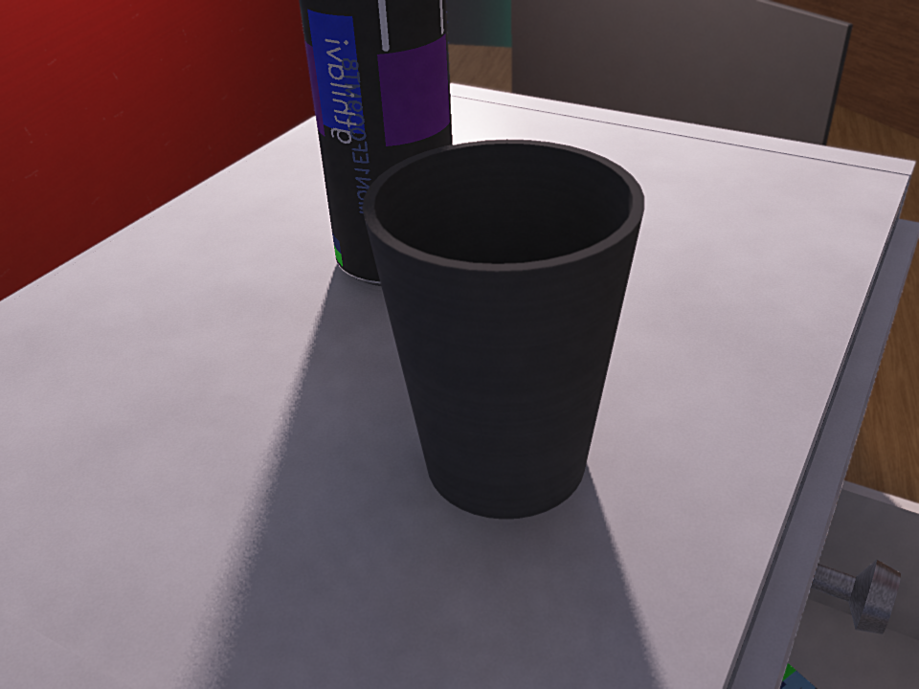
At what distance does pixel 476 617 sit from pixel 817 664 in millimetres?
403

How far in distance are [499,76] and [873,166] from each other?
4.626 meters

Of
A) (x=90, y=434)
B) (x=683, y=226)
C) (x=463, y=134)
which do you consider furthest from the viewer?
(x=463, y=134)

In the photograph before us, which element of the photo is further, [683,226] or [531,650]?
[683,226]

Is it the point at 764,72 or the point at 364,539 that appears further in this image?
the point at 764,72

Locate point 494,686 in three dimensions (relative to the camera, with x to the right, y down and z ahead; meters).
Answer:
(0.009, 0.085, 0.221)

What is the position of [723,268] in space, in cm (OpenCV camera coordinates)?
(11.0, -3.2, 37.2)

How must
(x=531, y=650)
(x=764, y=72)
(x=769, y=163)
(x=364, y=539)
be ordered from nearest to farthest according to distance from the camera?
(x=531, y=650) < (x=364, y=539) < (x=769, y=163) < (x=764, y=72)

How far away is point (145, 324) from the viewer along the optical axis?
1.165 feet

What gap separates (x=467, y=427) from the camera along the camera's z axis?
0.240m

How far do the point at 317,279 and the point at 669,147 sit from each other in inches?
8.20

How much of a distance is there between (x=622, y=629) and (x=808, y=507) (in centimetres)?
9.3

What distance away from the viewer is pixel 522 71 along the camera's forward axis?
1428mm

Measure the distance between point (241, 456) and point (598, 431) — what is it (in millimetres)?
118

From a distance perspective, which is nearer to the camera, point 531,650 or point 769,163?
point 531,650

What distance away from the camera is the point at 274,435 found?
0.980 ft

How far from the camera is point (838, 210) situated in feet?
1.338

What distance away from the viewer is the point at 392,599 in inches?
9.58

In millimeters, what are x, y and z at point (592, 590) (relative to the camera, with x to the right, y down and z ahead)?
(36, 67, 243)

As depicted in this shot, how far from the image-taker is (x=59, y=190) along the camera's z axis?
109.3 cm

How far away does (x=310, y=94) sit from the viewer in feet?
5.753

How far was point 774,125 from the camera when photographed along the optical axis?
1.038 m

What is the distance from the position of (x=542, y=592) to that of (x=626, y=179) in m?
0.114
